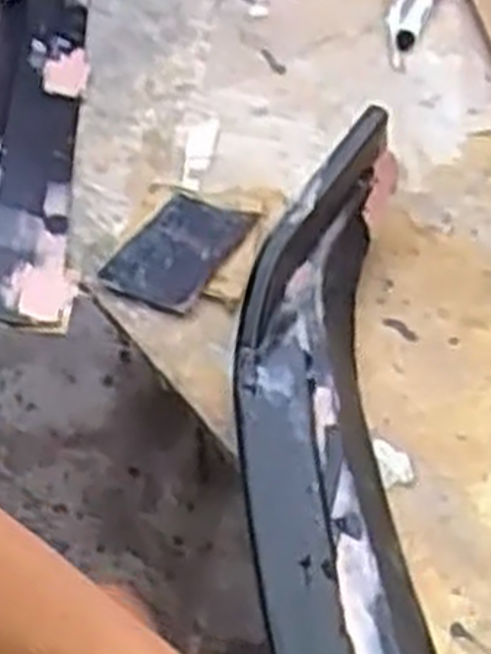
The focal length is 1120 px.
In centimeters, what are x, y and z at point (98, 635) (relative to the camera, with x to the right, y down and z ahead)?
(-5.6, 11.8, 41.7)

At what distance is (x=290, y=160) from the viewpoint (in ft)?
2.934

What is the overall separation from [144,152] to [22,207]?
11.9cm

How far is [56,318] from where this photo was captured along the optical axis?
29.31 inches

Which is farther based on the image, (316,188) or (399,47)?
(399,47)

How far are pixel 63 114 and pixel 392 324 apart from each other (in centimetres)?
33.6

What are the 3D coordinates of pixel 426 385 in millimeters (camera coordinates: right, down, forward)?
(114, 37, 707)

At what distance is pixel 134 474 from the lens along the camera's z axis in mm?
1351

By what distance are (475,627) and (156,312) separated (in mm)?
302

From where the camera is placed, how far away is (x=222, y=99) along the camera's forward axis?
94.4 centimetres

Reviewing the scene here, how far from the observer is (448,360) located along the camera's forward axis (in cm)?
73.1

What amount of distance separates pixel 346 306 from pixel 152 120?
27.8 cm

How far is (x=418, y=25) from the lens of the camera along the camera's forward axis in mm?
1037

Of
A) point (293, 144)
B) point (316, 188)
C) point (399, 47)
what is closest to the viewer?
point (316, 188)

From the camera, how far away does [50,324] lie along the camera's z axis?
74.5cm

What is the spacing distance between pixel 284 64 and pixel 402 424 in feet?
1.324

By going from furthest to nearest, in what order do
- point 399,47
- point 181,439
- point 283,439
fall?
point 181,439 > point 399,47 > point 283,439

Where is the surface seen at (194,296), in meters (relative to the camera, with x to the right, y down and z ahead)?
(-0.035, -0.020, 0.762)

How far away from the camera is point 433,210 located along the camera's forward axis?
834 mm

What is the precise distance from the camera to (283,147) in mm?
906

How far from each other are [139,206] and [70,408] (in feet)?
2.288

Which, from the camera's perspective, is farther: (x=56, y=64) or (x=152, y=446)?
(x=152, y=446)
